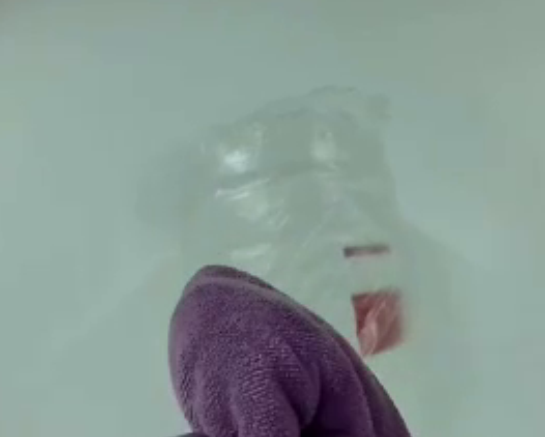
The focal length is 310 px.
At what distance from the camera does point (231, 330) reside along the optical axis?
9.6 centimetres

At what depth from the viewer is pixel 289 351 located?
0.303 ft

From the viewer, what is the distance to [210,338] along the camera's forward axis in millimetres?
96

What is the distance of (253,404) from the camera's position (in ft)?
0.261
